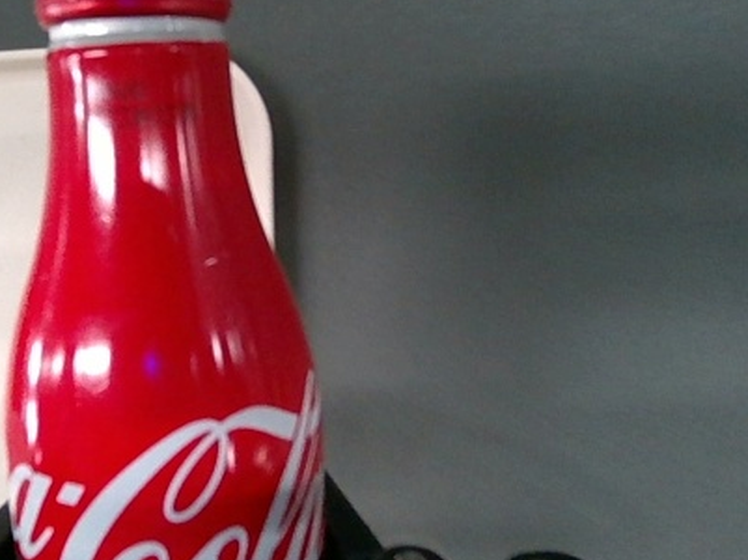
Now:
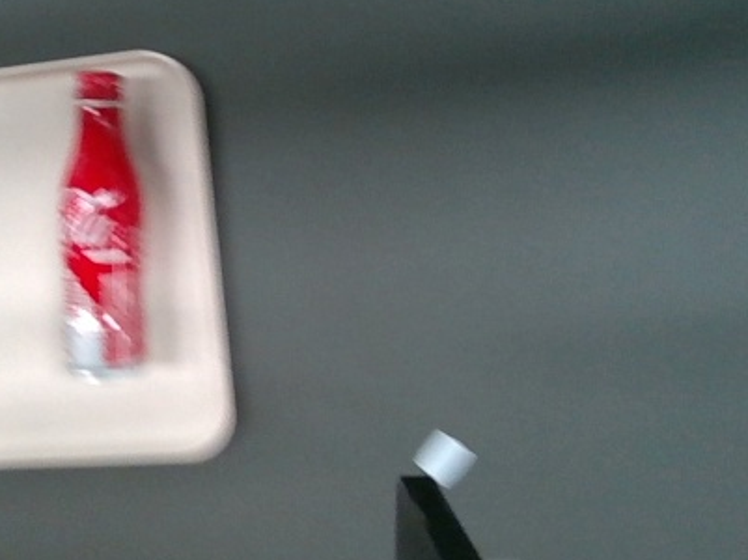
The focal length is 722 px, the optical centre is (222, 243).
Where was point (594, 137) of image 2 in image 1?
out of view
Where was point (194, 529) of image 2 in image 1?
out of view
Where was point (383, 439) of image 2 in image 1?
out of view
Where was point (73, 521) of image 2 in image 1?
out of view
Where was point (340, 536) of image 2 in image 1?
out of view
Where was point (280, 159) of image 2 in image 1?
[432, 251]
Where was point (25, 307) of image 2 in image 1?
out of view
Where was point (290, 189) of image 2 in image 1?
[446, 308]
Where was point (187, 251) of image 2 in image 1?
hidden
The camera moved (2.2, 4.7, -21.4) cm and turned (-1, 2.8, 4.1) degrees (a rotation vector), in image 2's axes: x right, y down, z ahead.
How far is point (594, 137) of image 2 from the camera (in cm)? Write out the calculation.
Match in image 1: out of view, so can't triangulate
Estimated depth ~ 43.6 cm
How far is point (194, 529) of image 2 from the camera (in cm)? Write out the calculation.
Match in image 1: out of view, so can't triangulate
Estimated depth ~ 49.4 cm
